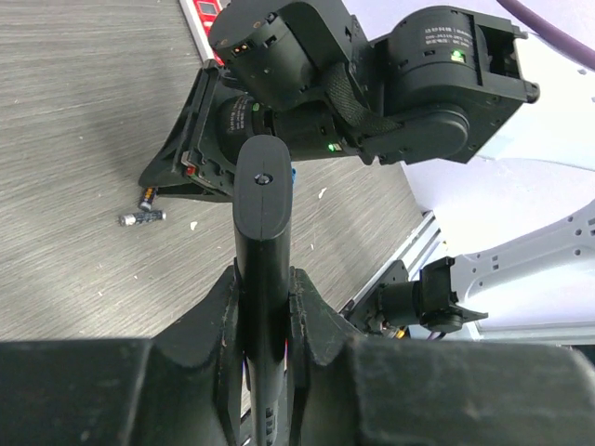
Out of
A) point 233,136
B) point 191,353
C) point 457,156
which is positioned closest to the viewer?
point 191,353

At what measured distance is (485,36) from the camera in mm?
239

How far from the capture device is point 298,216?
0.53 metres

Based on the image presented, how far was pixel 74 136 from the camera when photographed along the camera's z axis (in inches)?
13.15

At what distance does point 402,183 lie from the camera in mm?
789

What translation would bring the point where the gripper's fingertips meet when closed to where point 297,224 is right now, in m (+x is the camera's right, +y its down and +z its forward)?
(0.013, -0.017, 0.378)

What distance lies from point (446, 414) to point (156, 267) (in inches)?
14.25

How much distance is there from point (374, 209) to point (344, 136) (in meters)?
0.44

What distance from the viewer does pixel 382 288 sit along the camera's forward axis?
61.5 centimetres

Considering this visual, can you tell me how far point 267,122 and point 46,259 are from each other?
199 mm

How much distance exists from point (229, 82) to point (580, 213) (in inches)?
13.48

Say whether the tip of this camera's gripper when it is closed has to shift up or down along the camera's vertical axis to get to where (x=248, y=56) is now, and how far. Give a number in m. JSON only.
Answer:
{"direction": "up", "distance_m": 0.107}

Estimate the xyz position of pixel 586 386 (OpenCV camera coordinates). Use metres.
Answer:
(0.023, 0.013, 0.034)

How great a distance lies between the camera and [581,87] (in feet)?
0.75

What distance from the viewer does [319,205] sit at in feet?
1.87

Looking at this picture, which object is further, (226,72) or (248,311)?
(226,72)

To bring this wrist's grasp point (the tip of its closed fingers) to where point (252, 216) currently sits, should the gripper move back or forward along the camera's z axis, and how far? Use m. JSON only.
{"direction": "back", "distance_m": 0.056}

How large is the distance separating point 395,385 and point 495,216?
2.750 ft

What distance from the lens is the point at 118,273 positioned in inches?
13.19

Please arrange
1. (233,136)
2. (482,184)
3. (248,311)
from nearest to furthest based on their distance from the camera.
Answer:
(248,311)
(233,136)
(482,184)

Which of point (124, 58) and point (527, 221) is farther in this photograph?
point (527, 221)

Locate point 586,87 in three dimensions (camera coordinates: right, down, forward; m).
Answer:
(0.158, -0.074, 0.230)

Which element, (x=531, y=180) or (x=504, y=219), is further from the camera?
(x=504, y=219)

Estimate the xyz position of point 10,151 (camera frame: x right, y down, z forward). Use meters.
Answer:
(-0.222, -0.055, 0.293)

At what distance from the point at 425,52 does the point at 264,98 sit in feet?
0.31

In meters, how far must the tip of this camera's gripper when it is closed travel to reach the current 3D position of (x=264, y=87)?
0.13

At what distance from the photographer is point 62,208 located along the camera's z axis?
0.31 metres
